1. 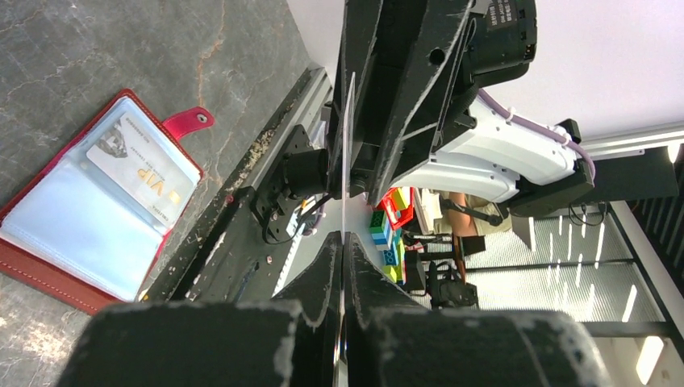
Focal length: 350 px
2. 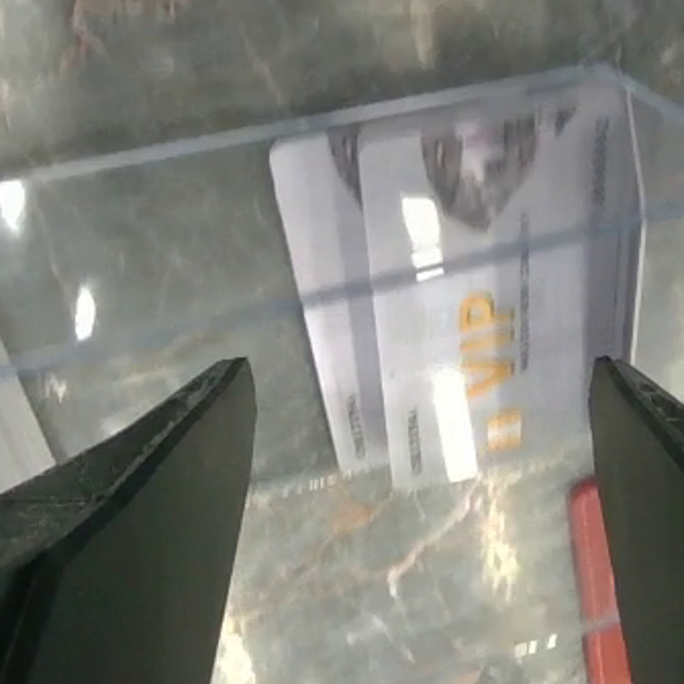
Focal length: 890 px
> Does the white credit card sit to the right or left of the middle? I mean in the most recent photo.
right
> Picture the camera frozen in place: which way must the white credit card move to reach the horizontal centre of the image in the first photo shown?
right
